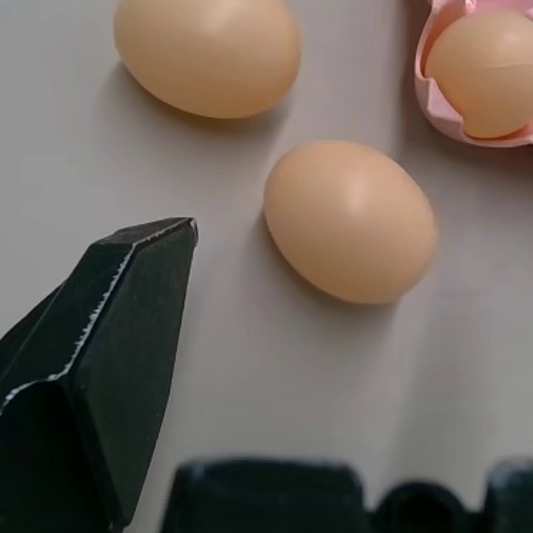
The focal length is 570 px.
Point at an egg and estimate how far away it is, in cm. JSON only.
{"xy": [206, 37], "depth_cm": 13.2}
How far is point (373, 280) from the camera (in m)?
0.131
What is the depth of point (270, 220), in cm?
13.8
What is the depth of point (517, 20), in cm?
16.7
